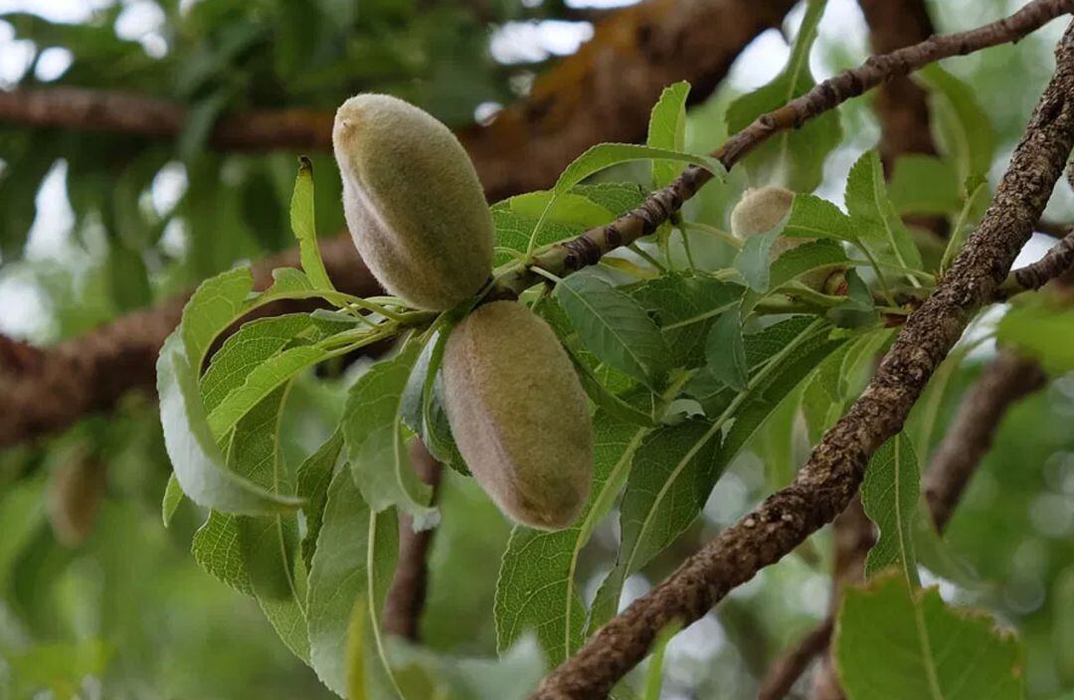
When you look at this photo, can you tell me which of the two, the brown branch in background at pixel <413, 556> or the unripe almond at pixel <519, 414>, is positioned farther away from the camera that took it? The brown branch in background
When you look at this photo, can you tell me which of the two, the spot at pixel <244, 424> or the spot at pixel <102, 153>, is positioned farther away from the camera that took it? The spot at pixel <102, 153>
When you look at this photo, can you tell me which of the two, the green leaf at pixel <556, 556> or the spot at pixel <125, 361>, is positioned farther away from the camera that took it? The spot at pixel <125, 361>
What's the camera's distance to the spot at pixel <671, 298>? 324 mm
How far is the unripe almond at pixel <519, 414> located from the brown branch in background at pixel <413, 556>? 225 mm
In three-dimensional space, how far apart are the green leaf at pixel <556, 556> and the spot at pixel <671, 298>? 49 mm
